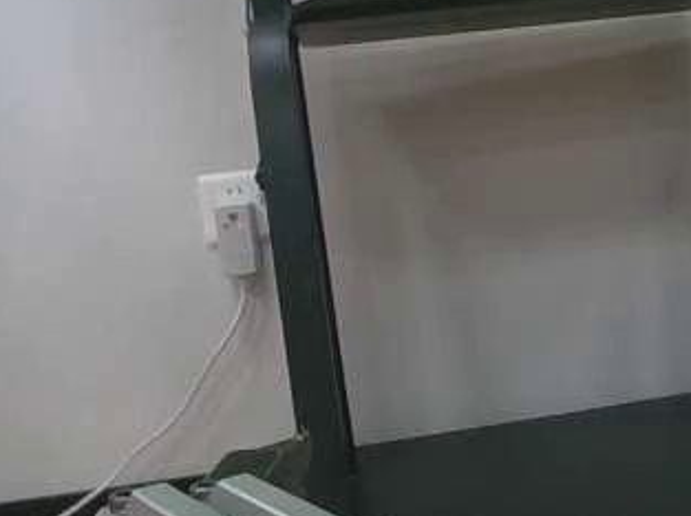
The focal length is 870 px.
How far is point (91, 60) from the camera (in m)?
1.002
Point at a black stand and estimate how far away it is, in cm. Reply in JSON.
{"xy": [634, 464], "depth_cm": 93.4}
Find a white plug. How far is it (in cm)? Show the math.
Location: (228, 195)
Endpoints: (228, 173), (228, 274)
Span in pixels = 274 − 173 = 101 px
Actual span ≈ 12.2 cm
Distance = focal length × actual span ÷ span in pixels = 870 × 12.2 ÷ 101 = 105.1 cm
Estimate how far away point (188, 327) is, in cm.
106.7
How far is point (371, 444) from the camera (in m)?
1.067
